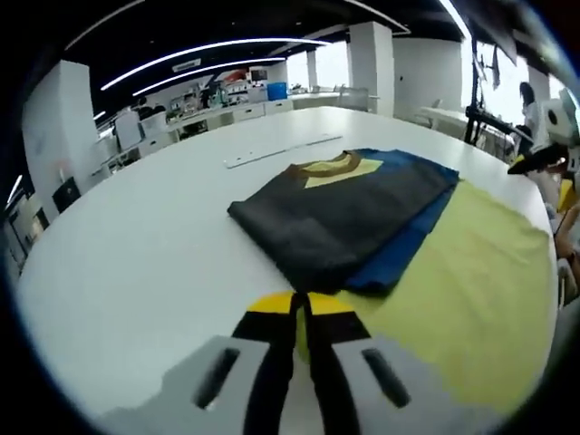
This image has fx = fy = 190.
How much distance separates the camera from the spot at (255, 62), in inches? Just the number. 201.2
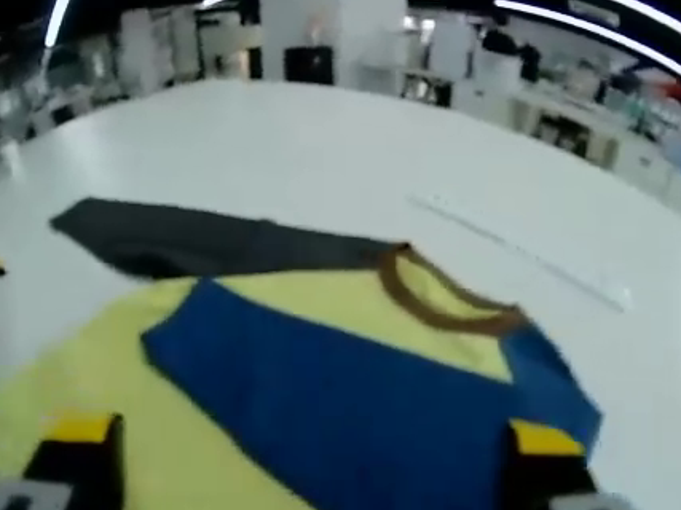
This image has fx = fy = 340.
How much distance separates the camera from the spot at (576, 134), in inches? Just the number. 139.8
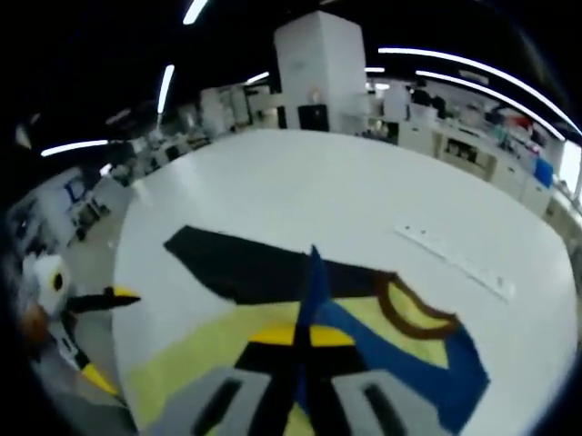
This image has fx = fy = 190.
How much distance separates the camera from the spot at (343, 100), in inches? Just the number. 82.6
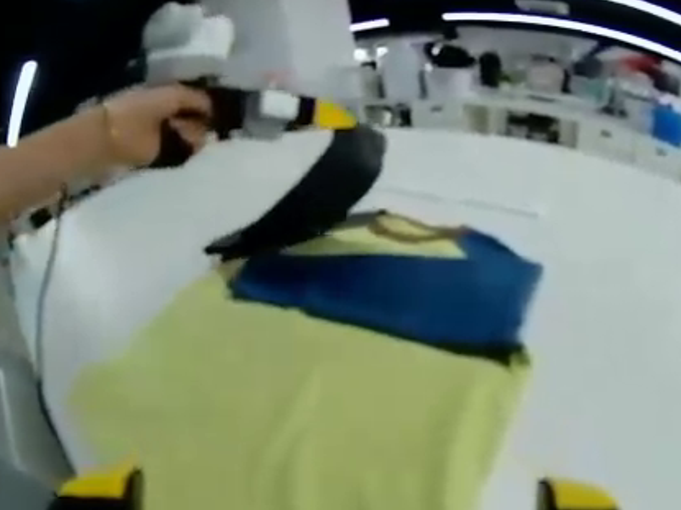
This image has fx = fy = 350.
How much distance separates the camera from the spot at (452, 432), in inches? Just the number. 7.4
